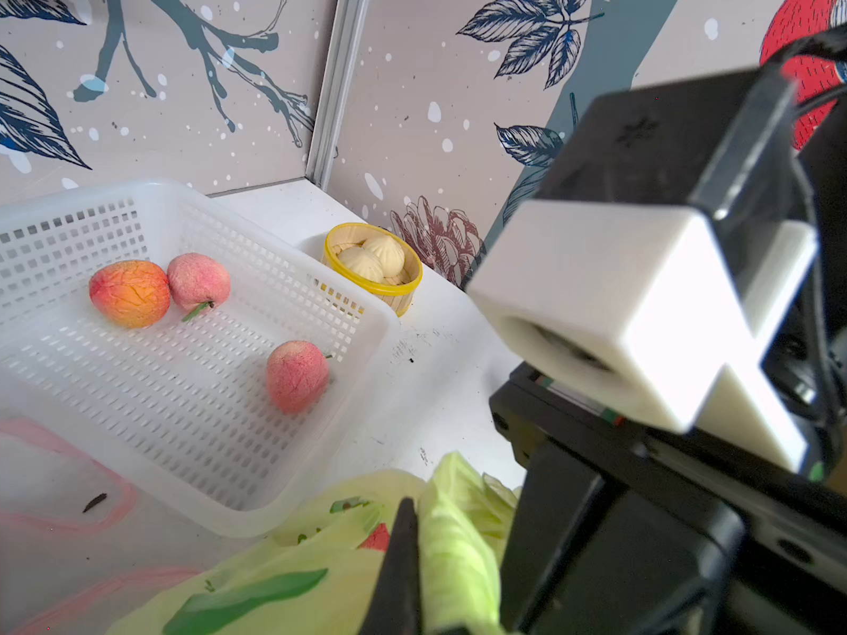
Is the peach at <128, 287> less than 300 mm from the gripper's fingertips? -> nope
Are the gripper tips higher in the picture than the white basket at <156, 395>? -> nope
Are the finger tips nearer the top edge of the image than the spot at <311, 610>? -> yep
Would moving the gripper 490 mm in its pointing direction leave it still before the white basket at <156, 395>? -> nope
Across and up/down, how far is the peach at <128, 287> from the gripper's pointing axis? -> 283 mm left, 53 mm down
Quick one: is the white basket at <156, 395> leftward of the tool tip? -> yep
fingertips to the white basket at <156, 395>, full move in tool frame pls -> 251 mm left, 139 mm down, 214 mm forward
